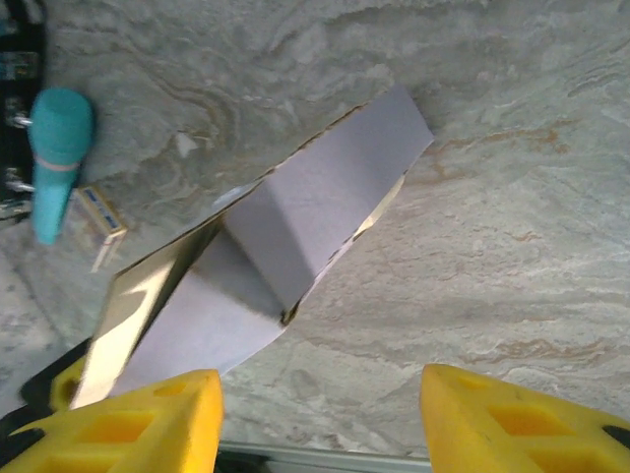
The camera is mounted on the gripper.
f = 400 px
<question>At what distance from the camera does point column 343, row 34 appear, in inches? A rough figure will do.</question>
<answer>8 inches</answer>
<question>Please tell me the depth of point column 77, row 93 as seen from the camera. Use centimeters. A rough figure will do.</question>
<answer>35 centimeters</answer>
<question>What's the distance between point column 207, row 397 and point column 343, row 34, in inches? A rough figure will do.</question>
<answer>7 inches</answer>
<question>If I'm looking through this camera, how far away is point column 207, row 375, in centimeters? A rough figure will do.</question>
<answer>9 centimeters</answer>
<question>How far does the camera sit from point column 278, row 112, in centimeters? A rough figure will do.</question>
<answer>24 centimeters</answer>
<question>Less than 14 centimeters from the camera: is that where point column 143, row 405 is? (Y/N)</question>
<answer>Y</answer>
